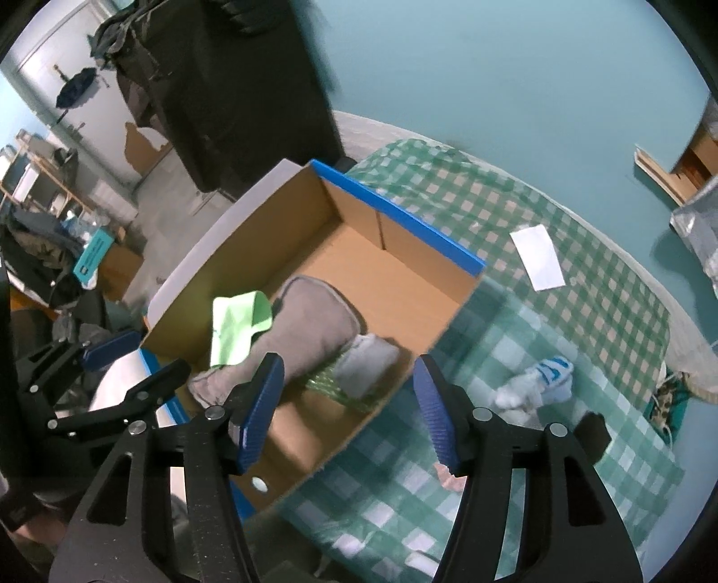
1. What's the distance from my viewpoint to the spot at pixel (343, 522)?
That's 0.241 m.
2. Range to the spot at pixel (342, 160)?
It's about 1.163 m away.
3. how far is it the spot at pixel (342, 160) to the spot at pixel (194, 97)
My estimate is 0.744 m.
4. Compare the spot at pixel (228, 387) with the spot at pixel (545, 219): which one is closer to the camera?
It's the spot at pixel (228, 387).
